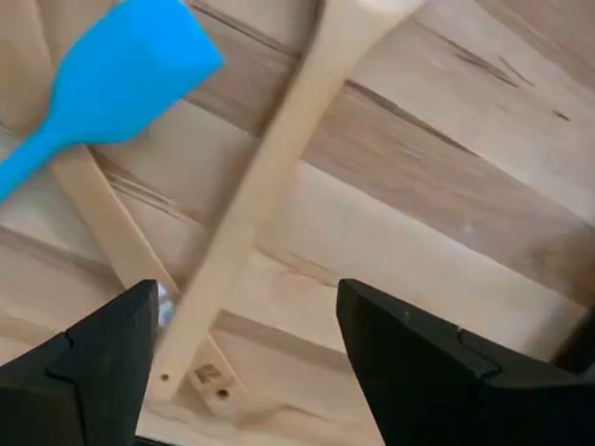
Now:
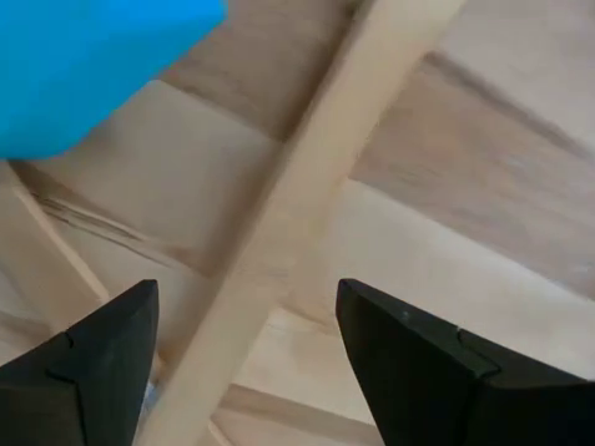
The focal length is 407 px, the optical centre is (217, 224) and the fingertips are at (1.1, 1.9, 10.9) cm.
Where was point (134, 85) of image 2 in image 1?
[169, 102]
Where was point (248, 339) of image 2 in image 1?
[235, 277]
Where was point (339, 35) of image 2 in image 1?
[292, 69]
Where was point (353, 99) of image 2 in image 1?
[301, 109]
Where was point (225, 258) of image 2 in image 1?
[218, 217]
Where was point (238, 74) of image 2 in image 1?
[230, 94]
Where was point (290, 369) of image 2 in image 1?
[267, 301]
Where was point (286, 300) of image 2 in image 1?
[263, 248]
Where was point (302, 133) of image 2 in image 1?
[269, 132]
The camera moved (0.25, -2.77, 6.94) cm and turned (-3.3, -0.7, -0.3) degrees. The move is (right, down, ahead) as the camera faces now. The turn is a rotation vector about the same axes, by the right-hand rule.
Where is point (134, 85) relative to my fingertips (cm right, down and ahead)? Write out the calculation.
Match in image 1: (169, 102)
Lens distortion: small
Without the rotation = (169, 102) rotated by (3.3, 0.7, 0.3) degrees = (174, 76)
Shift in x = 174 − 134 = 40 px
Pixels from centre = 174 − 217 = -43 px
Depth = (focal length × move right − pixels from centre × move ahead) ÷ shift = (407 × 0.25 − (-43) × 6.94) ÷ 40 = (101.75 − (-298.42)) ÷ 40 = 400.17 ÷ 40 = 10.0 cm
Right of the camera = (x − centre x) × depth ÷ focal length = (134 − 217) × 10.0 ÷ 407 = -2.0 cm
Down from the camera = (y − centre y) × depth ÷ focal length = (85 − 224) × 10.0 ÷ 407 = -3.4 cm
From the fingertips = (right, down, depth) − fingertips = (-2.0, -3.4, 10.0) − (1.1, 1.9, 10.9) = (-3.1, -5.3, -0.9) cm
Between the fingers? no
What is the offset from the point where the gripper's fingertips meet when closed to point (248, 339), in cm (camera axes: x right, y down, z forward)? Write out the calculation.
Match in image 1: (235, 277)
Lens distortion: small
Without the rotation = (235, 277) rotated by (3.3, 0.7, 0.3) degrees = (240, 253)
Shift in y = 253 − 339 = -86 px
Pixels from centre = 253 − 224 = 29 px
Depth = (focal length × move down − pixels from centre × move ahead) ÷ shift = (407 × (-2.77) − 29 × 6.94) ÷ (-86) = (-1127.39 − 201.26) ÷ (-86) = -1328.65 ÷ (-86) = 15.4 cm
Right of the camera = (x − centre x) × depth ÷ focal length = (248 − 217) × 15.4 ÷ 407 = 1.2 cm
Down from the camera = (y − centre y) × depth ÷ focal length = (339 − 224) × 15.4 ÷ 407 = 4.4 cm
From the fingertips = (right, down, depth) − fingertips = (1.2, 4.4, 15.4) − (1.1, 1.9, 10.9) = (0.1, 2.5, 4.5) cm
Between the fingers? no
